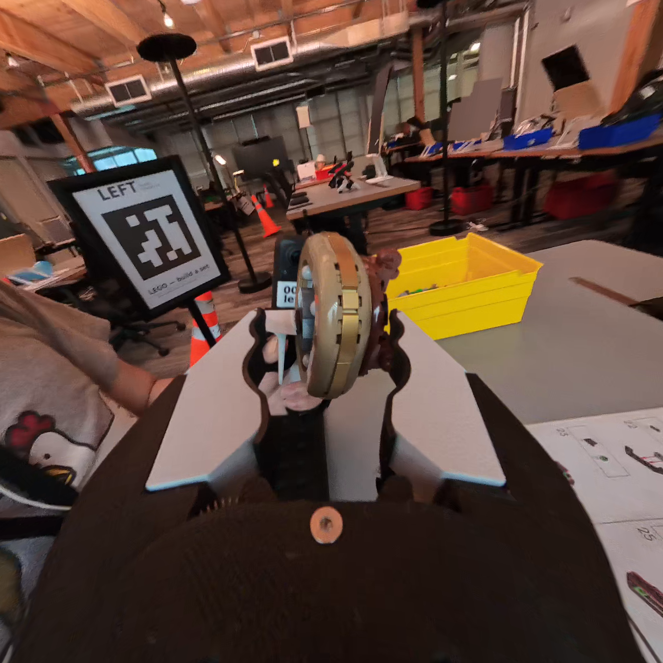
What's the 3D distance the spot at (x=627, y=410) to the spot at (x=646, y=227)? I need it in m. A rough figure will do. Number only. -> 2.3
Estimate how far from the lens the spot at (x=544, y=299) is. I need it in m. A rough figure will do. Number only. -> 0.5
At what distance from the camera does the spot at (x=627, y=410) appear? I need it in m. A rough figure will do. Number only. -> 0.3
The spot at (x=583, y=49) vs the spot at (x=602, y=161), which is nearer the lens? -> spot at (x=602, y=161)
Distance of the spot at (x=94, y=396) from the lens? I need it in m. A rough figure will do. Number only. -> 0.3
